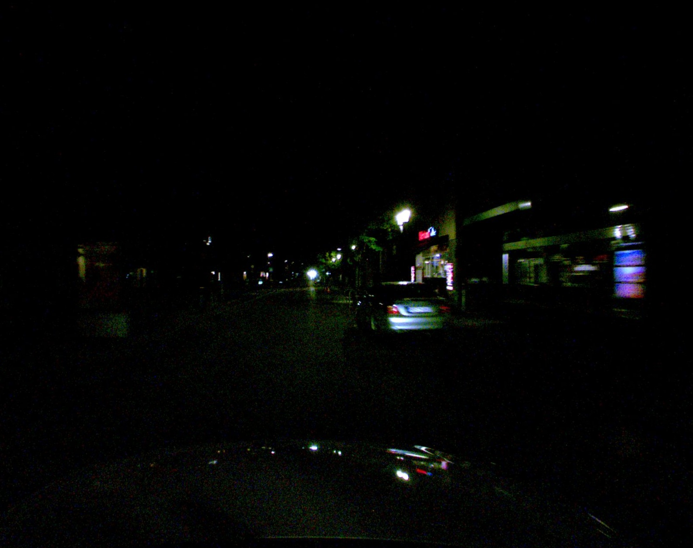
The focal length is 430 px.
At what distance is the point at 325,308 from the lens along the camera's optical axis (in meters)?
20.9

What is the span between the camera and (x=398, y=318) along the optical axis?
10154mm

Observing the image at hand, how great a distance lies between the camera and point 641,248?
10.00 meters

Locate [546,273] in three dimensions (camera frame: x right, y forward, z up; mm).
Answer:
(5829, 13850, 6)

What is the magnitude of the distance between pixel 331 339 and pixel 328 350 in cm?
164

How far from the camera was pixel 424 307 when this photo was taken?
10234 millimetres

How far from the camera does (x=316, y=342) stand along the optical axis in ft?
32.9

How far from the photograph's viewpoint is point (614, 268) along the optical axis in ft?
35.5

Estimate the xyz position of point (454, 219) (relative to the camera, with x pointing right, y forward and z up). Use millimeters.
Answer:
(4848, 20909, 2456)

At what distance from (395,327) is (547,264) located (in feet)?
20.1

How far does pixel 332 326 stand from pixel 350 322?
5.27ft

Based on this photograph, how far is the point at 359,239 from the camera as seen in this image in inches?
924

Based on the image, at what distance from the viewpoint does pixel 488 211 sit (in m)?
17.0

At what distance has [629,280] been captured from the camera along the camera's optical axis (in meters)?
10.6

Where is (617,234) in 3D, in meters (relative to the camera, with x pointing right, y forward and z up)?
(6.10, 10.94, 0.89)

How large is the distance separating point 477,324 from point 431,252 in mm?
11727
